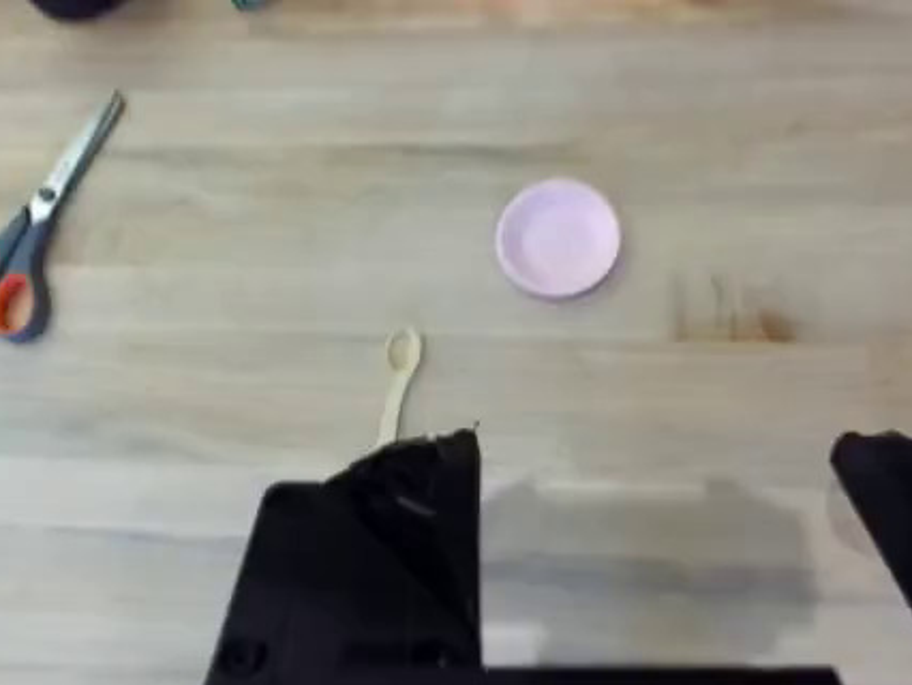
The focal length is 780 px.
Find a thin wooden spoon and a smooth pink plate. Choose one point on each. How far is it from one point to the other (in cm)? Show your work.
Thin wooden spoon: pixel (399, 375), depth ≈ 49.8 cm
Smooth pink plate: pixel (557, 236), depth ≈ 49.7 cm
Offset across the image ≈ 13.4 cm
Depth offset = 49.8 − 49.7 = 0.1 cm
Distance = √(offset across the image² + depth offset²) = √(13.4² + 0.1²) = 13.4 cm
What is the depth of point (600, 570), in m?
0.461
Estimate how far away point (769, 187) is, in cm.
49.7
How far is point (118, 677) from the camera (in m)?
0.482
